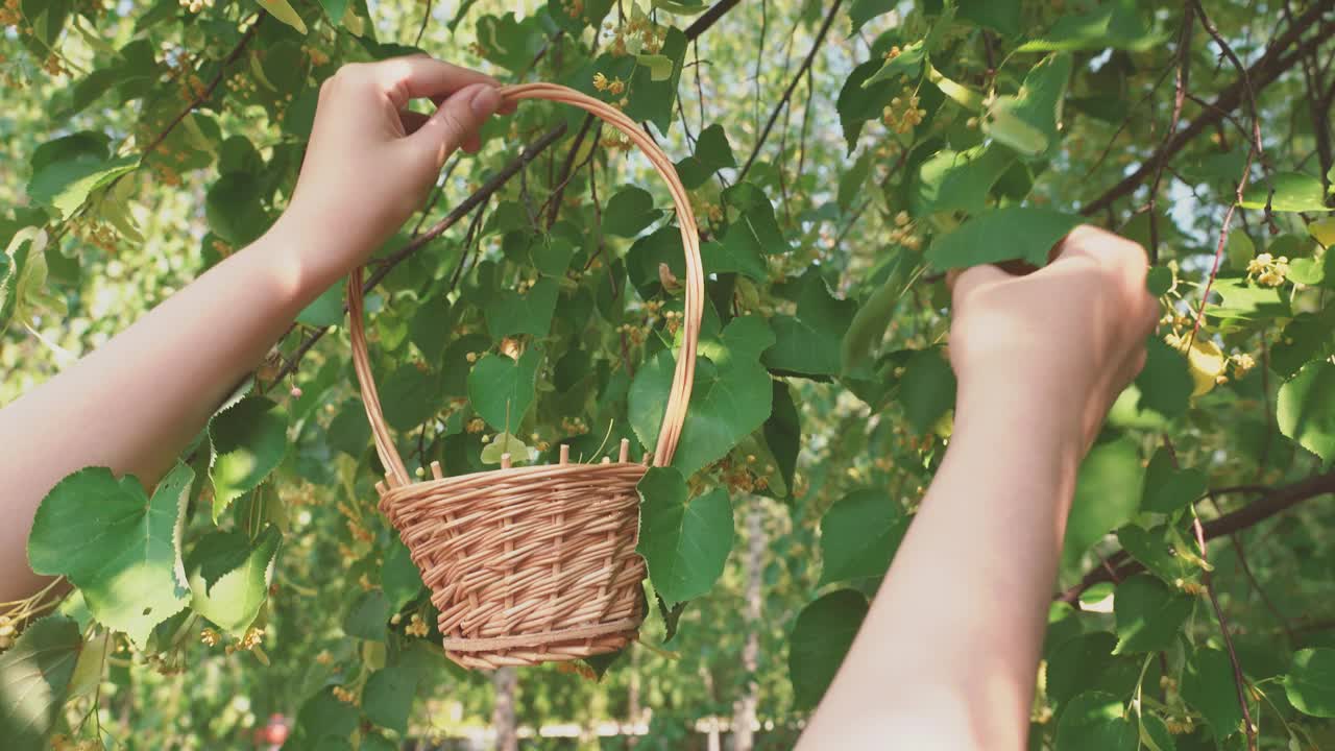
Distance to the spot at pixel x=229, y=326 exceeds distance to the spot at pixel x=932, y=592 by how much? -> The distance from the camera to the spot at pixel x=229, y=326 exceeds that to the spot at pixel x=932, y=592 by 17.2cm.
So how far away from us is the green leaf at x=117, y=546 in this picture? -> From the viewpoint of this photo, the green leaf at x=117, y=546 is 69.9cm away.
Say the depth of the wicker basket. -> Measured from the camera, the wicker basket is 71.4cm away.
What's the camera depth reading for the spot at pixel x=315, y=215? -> The spot at pixel x=315, y=215 is at a depth of 71.6cm.
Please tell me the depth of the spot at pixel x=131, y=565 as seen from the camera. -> The z-distance from the camera to the spot at pixel x=131, y=565 is 69.8cm.
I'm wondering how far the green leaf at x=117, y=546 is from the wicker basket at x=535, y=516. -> The estimated distance from the green leaf at x=117, y=546 to the wicker basket at x=535, y=516 is 19.9cm.
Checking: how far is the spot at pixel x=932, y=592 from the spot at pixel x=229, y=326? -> The vector from the spot at pixel x=932, y=592 to the spot at pixel x=229, y=326 has a length of 35.4cm.
